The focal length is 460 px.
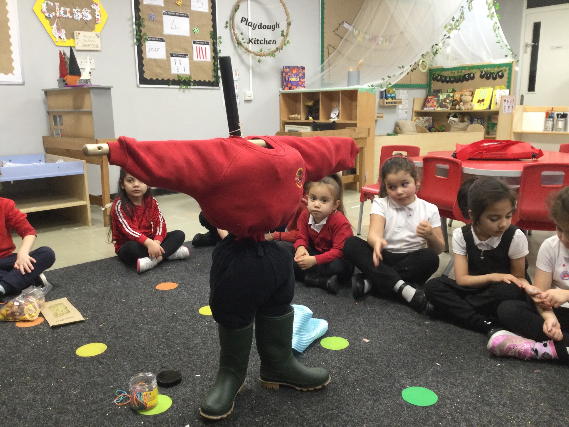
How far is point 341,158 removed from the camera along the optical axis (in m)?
1.30

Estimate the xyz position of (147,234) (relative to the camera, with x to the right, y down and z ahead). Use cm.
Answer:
(-77, 12, 260)

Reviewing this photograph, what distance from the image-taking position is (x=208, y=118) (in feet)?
15.6

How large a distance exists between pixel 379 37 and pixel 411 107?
1.93 m

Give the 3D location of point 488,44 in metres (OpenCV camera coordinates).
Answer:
(2.26, -1.87, 5.12)

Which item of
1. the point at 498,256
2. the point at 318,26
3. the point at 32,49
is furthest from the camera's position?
the point at 318,26

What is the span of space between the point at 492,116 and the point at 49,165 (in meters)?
5.06

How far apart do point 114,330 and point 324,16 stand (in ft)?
15.3

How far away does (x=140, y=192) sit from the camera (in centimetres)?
253

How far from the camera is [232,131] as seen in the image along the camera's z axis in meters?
1.07

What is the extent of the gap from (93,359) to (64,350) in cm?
14

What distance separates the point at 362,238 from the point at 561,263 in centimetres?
150

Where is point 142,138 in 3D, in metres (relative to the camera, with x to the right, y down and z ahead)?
(-1.34, -0.71, 4.36)

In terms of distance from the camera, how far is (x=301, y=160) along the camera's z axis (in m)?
1.15

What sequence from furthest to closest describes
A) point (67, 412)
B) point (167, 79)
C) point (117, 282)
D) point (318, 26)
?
1. point (318, 26)
2. point (167, 79)
3. point (117, 282)
4. point (67, 412)

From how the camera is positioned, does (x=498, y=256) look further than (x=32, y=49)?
No

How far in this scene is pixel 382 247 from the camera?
200 cm

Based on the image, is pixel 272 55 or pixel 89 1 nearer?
pixel 89 1

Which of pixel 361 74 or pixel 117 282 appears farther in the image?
pixel 361 74

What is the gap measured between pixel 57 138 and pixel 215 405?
315cm

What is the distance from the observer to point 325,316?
187 centimetres

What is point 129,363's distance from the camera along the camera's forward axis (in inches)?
58.9

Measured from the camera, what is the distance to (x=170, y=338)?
5.47 feet
